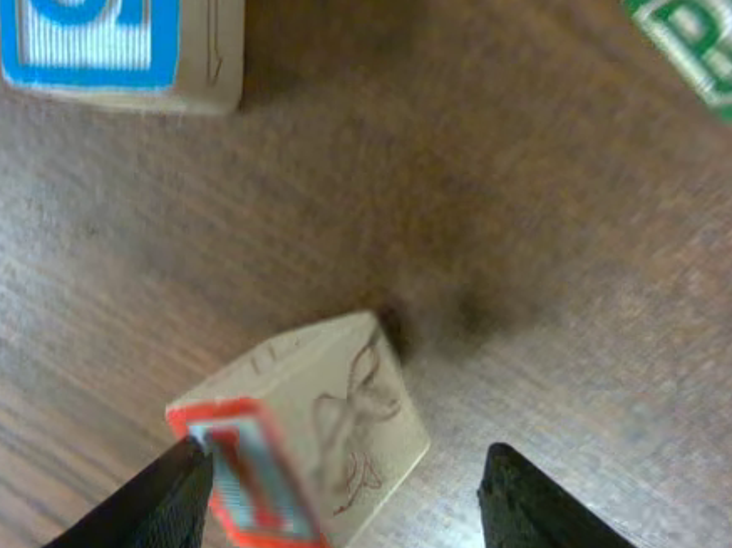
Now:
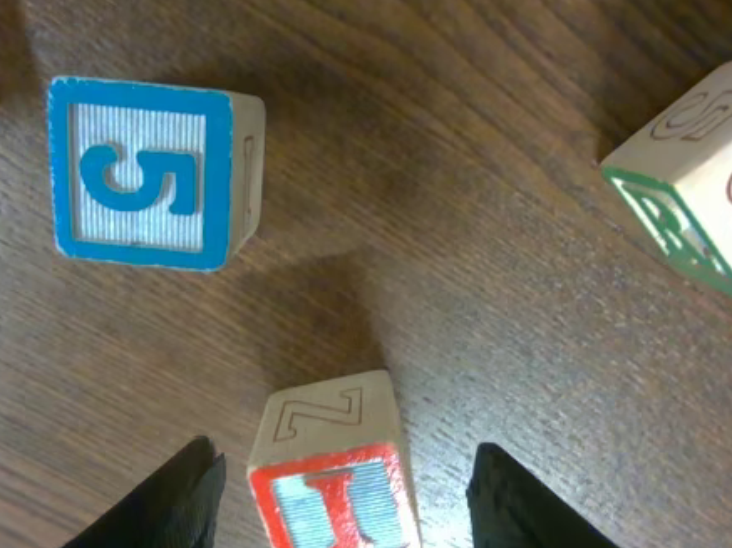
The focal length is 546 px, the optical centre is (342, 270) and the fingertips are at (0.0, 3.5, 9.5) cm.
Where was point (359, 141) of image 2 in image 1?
[343, 0]
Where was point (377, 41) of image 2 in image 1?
out of view
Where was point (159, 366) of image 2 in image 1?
[139, 271]
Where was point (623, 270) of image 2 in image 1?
[661, 133]
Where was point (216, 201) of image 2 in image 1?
[164, 5]
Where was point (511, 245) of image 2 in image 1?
[523, 111]
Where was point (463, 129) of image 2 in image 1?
out of view
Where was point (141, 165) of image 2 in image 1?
out of view
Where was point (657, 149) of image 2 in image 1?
out of view
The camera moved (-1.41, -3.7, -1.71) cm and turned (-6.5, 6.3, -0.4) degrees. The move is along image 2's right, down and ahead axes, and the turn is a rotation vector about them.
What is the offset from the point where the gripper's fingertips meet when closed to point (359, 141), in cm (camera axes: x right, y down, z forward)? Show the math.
Same point in image 1: (343, 0)
Lens distortion: small
Corrected for the turn = (343, 0) rotated by (6.5, -6.3, 0.4) degrees = (283, -84)
Parallax in y = -84 − 141 = -225 px
Pixels from centre = -84 − 270 = -354 px
Depth = (focal length × move down − pixels from centre × move ahead) / parallax = (546 × (-3.7) − (-354) × (-1.71)) / (-225) = (-2020.2 − 605.34) / (-225) = -2625.54 / (-225) = 11.7 cm
Right of the camera = (x − centre x) × depth / focal length = (359 − 342) × 11.7 / 546 = 0.4 cm
Down from the camera = (y − centre y) × depth / focal length = (141 − 270) × 11.7 / 546 = -2.8 cm
Offset = (right, down, depth) − fingertips = (0.4, -2.8, 11.7) − (0.0, 3.5, 9.5) = (0.4, -6.3, 2.2) cm
Would the fingertips close on that exact spot? no
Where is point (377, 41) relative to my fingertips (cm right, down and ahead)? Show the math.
Same point in image 1: out of view, so can't triangulate
Depth ≈ 11.0 cm
Right of the camera = (x − centre x) × depth / focal length = (377 − 342) × 11.0 / 546 = 0.7 cm
Down from the camera = (y − centre y) × depth / focal length = (41 − 270) × 11.0 / 546 = -4.6 cm
Offset = (right, down, depth) − fingertips = (0.7, -4.6, 11.0) − (0.0, 3.5, 9.5) = (0.7, -8.1, 1.5) cm
Would the fingertips close on that exact spot? no
